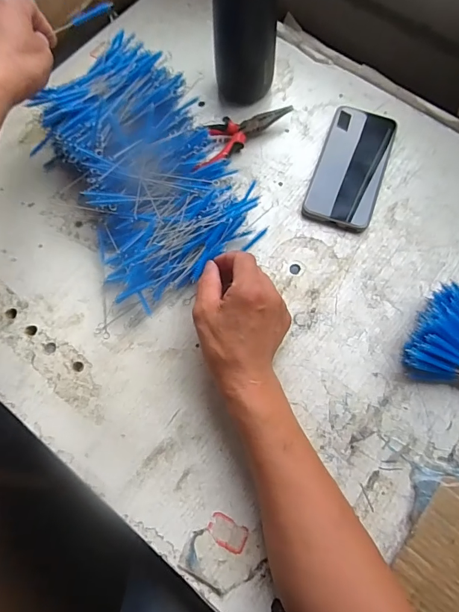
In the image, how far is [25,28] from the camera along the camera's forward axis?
1.167 feet

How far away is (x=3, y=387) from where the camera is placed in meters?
0.406

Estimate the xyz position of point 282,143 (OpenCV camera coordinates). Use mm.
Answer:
(66, -204, 494)

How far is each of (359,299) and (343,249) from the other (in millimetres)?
61

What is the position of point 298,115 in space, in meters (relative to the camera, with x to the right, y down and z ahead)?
(0.089, -0.246, 0.508)

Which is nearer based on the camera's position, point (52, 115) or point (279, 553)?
point (279, 553)

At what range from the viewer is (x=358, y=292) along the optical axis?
430 millimetres

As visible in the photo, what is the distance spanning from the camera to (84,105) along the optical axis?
430 mm

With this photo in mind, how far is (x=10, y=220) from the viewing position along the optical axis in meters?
0.470

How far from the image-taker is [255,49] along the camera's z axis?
447 millimetres

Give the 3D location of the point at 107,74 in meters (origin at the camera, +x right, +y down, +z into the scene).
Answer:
(-0.138, -0.261, 0.445)

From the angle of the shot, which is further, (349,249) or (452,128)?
(452,128)

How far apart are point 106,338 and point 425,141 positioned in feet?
1.477

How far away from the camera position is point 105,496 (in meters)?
0.370

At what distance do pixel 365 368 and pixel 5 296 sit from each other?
396 mm

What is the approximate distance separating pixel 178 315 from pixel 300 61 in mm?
390

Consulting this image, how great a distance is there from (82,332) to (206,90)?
35.4 centimetres

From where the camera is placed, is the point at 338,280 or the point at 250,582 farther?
the point at 338,280

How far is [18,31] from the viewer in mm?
348

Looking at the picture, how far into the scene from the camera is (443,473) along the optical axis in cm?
37.0

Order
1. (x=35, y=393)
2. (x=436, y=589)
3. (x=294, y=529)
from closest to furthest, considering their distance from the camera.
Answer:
1. (x=294, y=529)
2. (x=436, y=589)
3. (x=35, y=393)

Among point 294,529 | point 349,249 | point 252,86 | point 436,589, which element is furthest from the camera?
point 252,86

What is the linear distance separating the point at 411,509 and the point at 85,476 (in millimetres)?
304
